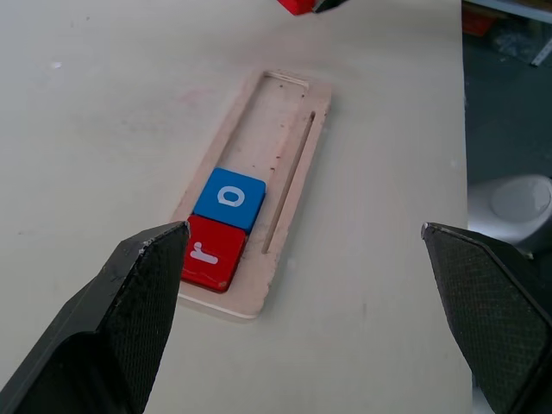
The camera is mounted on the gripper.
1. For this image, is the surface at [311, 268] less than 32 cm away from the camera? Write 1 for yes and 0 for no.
1
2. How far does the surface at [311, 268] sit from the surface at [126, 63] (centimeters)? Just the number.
18.6
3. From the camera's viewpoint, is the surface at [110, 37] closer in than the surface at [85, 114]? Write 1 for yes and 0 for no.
0
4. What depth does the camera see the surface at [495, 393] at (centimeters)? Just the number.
7.0
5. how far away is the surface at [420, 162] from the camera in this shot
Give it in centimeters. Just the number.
21.8
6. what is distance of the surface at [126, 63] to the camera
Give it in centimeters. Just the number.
23.1
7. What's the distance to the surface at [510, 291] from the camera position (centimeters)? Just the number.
6.6
